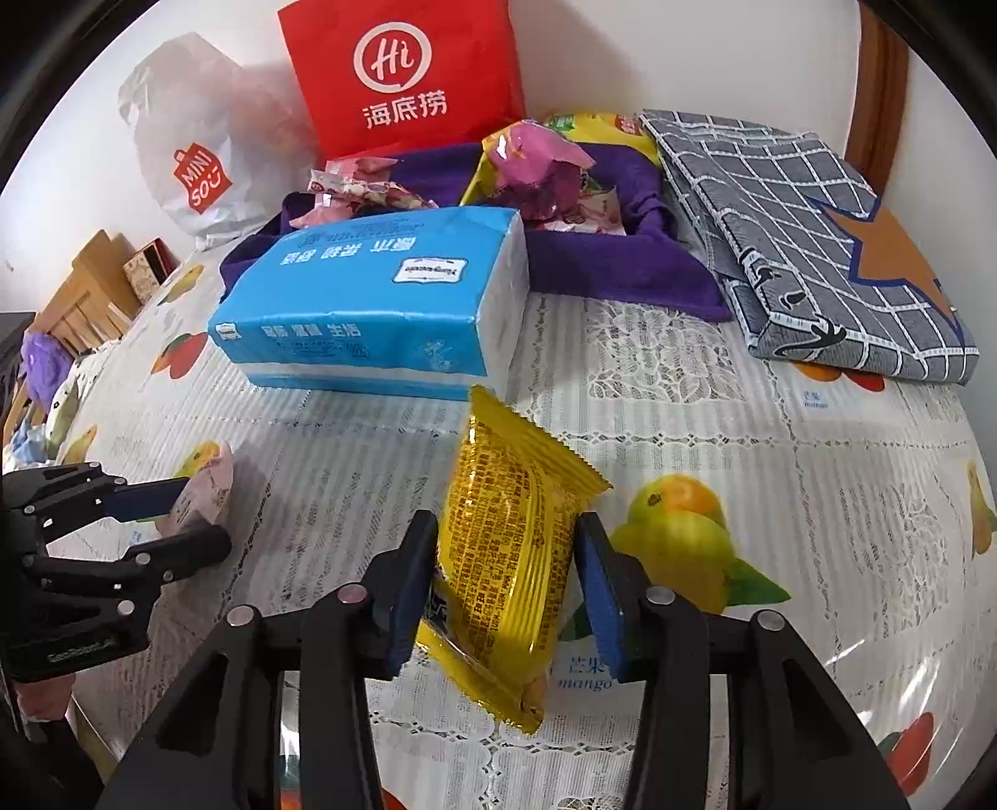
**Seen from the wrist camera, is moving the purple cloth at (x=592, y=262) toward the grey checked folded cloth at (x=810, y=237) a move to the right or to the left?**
right

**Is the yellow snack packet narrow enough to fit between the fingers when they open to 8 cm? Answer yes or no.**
Yes

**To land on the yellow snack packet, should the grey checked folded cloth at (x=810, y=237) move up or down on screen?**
down

